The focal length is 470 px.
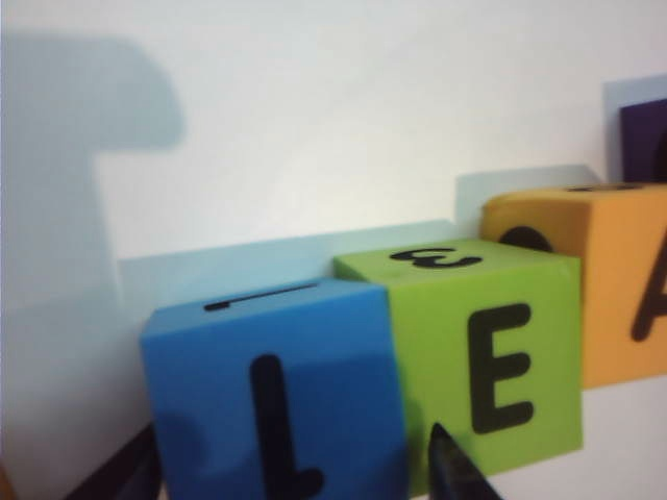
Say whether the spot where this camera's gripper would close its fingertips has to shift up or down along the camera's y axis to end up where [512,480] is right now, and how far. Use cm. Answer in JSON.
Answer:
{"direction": "down", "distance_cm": 4.9}

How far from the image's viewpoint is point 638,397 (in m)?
0.191

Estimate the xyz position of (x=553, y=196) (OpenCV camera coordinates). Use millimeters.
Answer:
(57, -15, 128)

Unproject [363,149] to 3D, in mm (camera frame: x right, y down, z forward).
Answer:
(7, -32, 149)

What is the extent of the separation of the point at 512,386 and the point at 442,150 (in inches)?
3.08

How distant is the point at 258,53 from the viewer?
0.138 meters

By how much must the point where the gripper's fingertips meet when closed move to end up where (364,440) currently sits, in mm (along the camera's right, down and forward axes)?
(14, 3, 7)

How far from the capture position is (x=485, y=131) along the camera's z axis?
158 millimetres

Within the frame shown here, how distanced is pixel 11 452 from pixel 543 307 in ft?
0.497

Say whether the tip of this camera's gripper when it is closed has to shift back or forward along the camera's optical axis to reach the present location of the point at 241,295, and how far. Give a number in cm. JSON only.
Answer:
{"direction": "forward", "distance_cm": 4.2}

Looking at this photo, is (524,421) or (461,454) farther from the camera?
(524,421)

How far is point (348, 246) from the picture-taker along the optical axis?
152 mm

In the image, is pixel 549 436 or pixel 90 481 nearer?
pixel 90 481

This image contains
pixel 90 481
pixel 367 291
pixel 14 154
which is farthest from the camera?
pixel 14 154

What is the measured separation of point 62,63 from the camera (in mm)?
126

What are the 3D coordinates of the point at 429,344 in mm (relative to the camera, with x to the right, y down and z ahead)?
(20, 21, 108)

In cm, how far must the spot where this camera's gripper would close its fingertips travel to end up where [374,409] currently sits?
1.8

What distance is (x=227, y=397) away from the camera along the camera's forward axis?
3.64 inches

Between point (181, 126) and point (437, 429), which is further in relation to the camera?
point (181, 126)

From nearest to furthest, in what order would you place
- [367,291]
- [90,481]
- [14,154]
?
[90,481] < [367,291] < [14,154]

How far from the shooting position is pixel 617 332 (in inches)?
4.73

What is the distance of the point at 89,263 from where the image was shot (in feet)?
0.440

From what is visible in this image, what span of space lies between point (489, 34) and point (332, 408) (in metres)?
0.127

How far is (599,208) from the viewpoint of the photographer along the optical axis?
0.114 metres

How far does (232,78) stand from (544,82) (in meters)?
0.103

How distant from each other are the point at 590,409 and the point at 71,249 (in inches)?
7.50
